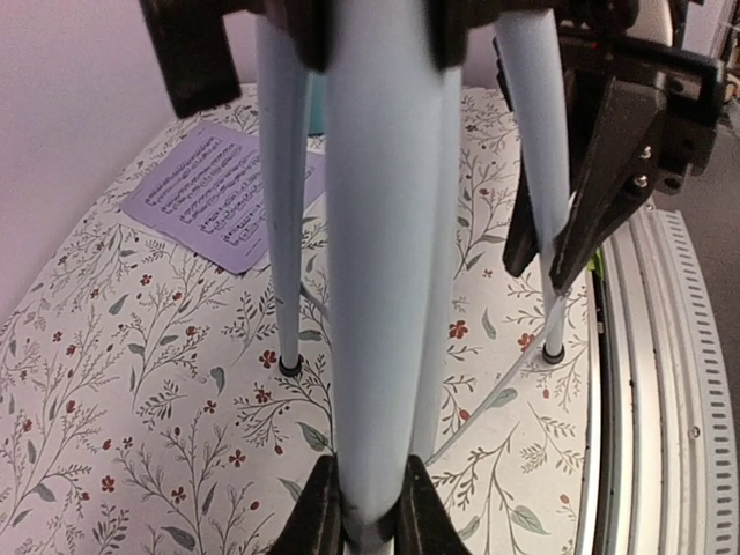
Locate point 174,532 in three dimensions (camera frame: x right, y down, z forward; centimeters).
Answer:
(-15.5, 20.8, 24.3)

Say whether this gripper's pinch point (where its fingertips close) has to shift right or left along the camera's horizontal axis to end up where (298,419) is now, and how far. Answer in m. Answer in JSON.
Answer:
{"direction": "left", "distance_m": 0.055}

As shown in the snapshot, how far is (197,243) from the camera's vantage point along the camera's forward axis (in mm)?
438

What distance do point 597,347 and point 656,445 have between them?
10.5 cm

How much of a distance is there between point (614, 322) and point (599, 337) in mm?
21

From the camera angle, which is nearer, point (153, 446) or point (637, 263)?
point (153, 446)

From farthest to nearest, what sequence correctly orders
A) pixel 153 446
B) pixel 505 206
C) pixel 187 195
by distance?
pixel 187 195 → pixel 505 206 → pixel 153 446

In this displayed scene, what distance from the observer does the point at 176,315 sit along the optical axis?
37.9cm

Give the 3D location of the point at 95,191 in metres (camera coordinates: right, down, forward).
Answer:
(-0.461, -0.138, 0.553)

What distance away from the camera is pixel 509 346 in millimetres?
319

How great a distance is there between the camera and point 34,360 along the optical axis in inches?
14.11

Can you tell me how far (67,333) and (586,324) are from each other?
565mm

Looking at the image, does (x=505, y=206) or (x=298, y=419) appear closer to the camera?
(x=298, y=419)

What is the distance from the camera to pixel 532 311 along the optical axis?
33.7 cm

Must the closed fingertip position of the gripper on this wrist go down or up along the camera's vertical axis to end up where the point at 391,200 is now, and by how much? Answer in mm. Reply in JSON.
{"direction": "up", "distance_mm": 60}

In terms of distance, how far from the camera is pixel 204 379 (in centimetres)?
33.0

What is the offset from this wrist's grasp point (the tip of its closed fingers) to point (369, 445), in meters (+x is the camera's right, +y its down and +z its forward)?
(0.000, -0.024, -0.034)

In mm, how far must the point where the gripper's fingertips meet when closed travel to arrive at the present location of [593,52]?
165

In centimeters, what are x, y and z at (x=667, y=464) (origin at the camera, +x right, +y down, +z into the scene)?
(24.3, 15.5, 22.8)

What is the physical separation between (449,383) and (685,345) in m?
0.238

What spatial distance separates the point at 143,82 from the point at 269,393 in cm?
63.7

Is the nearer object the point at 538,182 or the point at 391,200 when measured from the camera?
the point at 391,200

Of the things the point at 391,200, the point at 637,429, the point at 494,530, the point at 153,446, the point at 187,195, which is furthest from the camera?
the point at 187,195

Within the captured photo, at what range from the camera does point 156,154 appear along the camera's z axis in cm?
59.8

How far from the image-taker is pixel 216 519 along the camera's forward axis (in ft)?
0.823

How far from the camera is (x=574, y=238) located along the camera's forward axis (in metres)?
0.123

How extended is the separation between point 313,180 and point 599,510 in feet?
1.517
